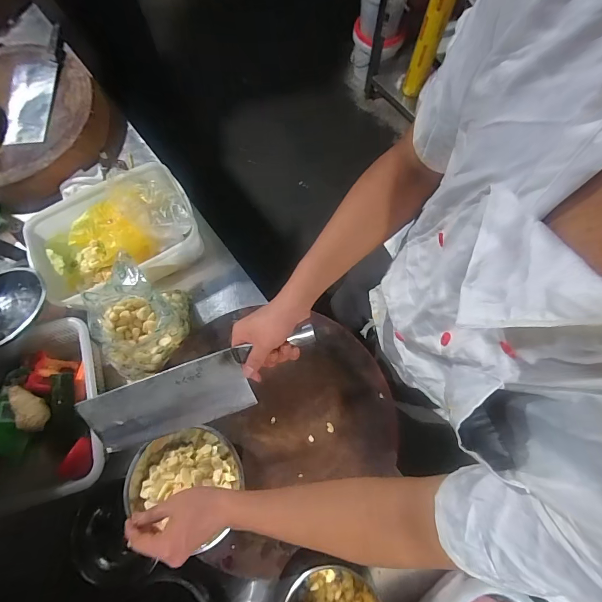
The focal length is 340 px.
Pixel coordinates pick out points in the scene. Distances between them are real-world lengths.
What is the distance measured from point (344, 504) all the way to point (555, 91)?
0.41m

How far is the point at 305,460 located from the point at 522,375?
0.43m

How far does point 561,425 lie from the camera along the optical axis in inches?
8.87

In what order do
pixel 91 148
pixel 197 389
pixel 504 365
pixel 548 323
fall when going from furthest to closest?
pixel 91 148 > pixel 197 389 > pixel 504 365 > pixel 548 323

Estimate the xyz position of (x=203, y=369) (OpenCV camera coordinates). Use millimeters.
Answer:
(-135, 95, 476)

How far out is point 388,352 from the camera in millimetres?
550

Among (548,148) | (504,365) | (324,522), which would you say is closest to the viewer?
(548,148)

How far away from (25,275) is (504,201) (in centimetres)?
85.9

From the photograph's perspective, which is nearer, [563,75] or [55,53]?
[563,75]

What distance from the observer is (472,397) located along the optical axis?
0.27m

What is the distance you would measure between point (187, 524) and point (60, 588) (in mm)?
450

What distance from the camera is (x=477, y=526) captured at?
0.882 ft

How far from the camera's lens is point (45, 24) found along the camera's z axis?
1136 millimetres

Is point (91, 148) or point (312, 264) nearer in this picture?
point (312, 264)

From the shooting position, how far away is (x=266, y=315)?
0.44 meters

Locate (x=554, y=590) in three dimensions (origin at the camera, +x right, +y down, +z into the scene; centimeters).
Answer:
(17.0, 19.4, 23.1)

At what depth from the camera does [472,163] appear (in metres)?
0.26

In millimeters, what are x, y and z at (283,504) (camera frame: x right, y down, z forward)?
(-21, 248, 420)

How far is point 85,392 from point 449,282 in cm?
63.6

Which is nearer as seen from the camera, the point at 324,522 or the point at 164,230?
the point at 324,522

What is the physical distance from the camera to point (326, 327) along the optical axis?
0.63 metres

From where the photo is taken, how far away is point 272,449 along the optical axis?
22.95 inches

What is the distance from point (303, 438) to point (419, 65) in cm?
166.1
